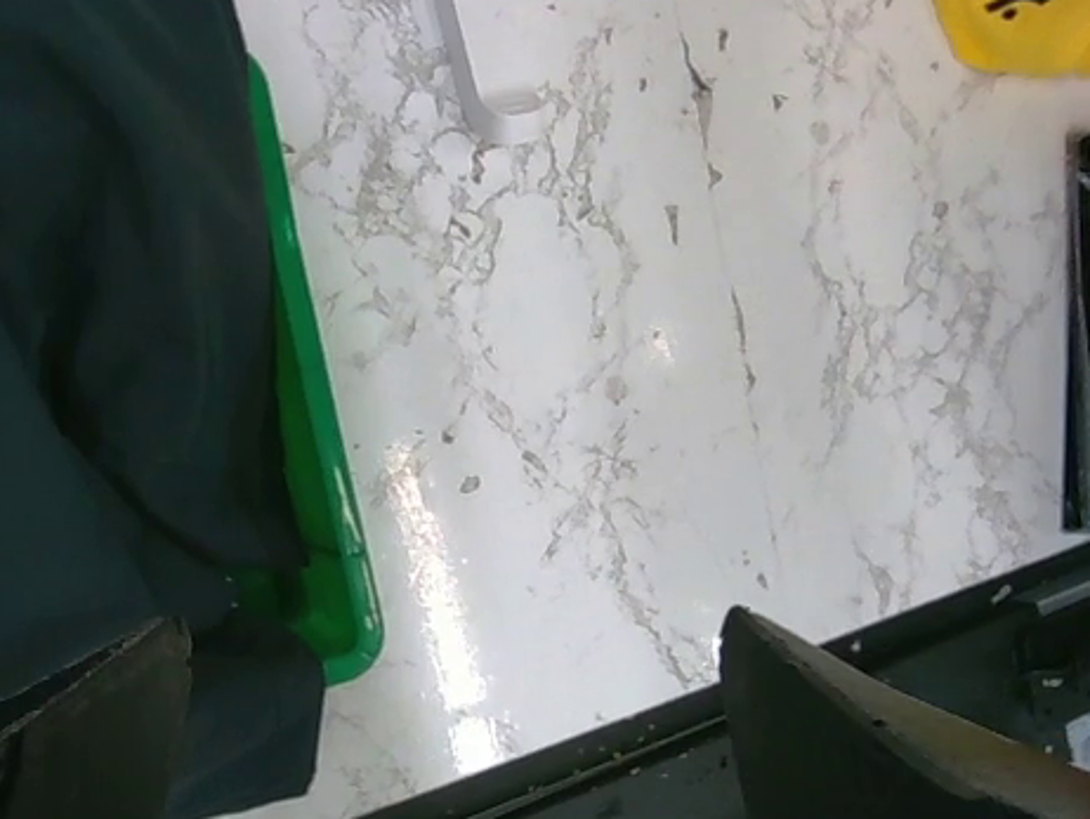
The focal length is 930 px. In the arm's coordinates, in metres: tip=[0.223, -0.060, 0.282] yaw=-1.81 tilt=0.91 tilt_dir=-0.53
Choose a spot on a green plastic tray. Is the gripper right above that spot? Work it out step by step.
Green plastic tray: at (312, 489)
Going straight down, the gripper lands at: (253, 553)
Gap right in the picture ≈ 0.022 m
Gap up in the picture ≈ 0.025 m
Picture right, in the arm's axes = (cos(yaw), sin(yaw)) = (cos(-1.81), sin(-1.81)) = (-0.237, -0.972)
Picture up, in the arm's axes = (-sin(yaw), cos(yaw)) = (0.972, -0.237)
Move = gap right * picture right + gap up * picture up = 0.022 * (-0.237, -0.972) + 0.025 * (0.972, -0.237) = (0.019, -0.027) m
Goal = tip + move = (0.223, -0.060) + (0.019, -0.027) = (0.242, -0.087) m
Distance to move = sqrt(0.019^2 + (-0.027)^2) = 0.033 m
Lined up (within 0.02 m)? 0.033 >= 0.02, so no
